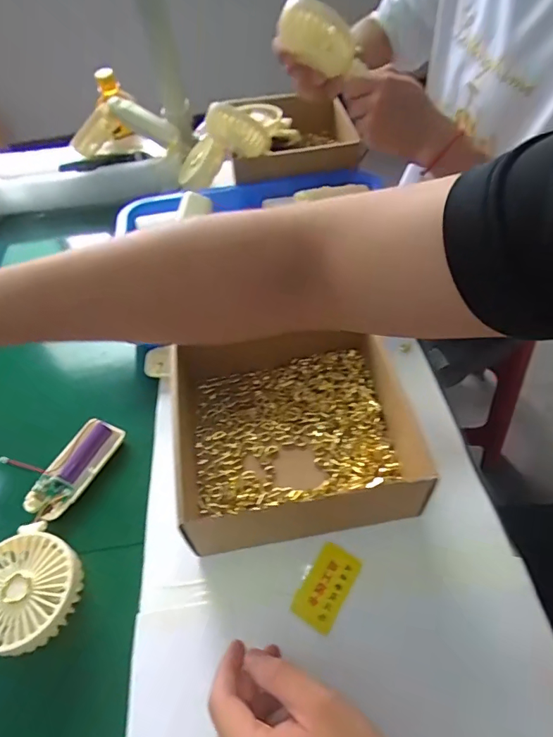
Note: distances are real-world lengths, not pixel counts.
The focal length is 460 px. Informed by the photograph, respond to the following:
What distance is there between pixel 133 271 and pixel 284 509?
232 millimetres

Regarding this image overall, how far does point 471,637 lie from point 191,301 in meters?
0.343

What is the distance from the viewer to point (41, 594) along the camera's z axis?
1.157 feet

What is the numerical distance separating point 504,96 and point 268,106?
398mm

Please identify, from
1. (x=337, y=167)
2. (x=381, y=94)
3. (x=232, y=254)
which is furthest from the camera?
(x=337, y=167)

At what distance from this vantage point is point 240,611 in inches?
14.19

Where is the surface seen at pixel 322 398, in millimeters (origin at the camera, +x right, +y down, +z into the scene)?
(47, 31, 464)

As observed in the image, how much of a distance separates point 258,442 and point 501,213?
296mm

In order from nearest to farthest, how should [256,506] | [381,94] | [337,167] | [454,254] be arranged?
[454,254]
[256,506]
[381,94]
[337,167]

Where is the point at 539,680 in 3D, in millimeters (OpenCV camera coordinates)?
(198, 235, 334)

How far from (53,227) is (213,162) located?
1.093 ft

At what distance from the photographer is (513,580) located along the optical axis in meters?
0.367

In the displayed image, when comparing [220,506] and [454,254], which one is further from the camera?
[220,506]

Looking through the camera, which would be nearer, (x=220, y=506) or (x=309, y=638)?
(x=309, y=638)

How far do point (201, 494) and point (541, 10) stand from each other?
0.578 metres

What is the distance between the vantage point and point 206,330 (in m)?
0.342

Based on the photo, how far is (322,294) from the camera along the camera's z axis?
11.98 inches

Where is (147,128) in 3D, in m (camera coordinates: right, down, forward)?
(-0.208, -0.387, 0.760)

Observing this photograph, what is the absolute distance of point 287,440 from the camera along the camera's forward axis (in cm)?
44.7

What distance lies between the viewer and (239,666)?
29.8cm

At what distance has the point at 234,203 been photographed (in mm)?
702

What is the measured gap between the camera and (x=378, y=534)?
1.294 feet

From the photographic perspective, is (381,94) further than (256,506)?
Yes
